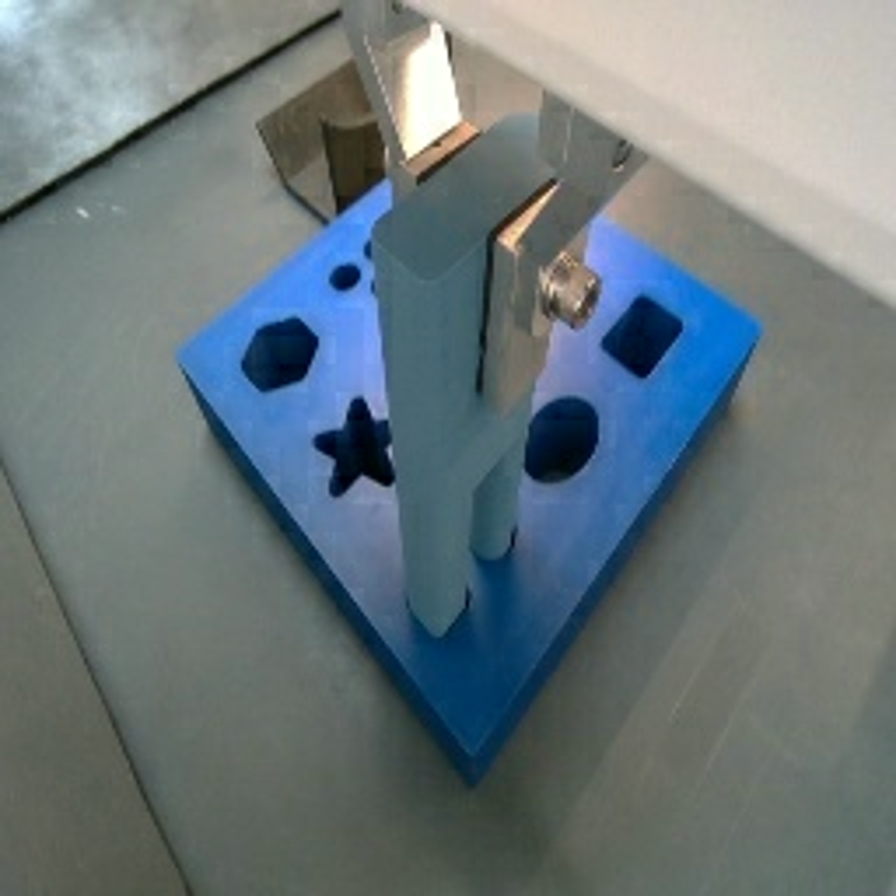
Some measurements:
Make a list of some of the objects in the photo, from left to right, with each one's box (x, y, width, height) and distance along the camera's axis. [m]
blue shape sorter board: [178, 186, 582, 598]; 0.312 m
brown metal bracket: [259, 63, 126, 157]; 0.457 m

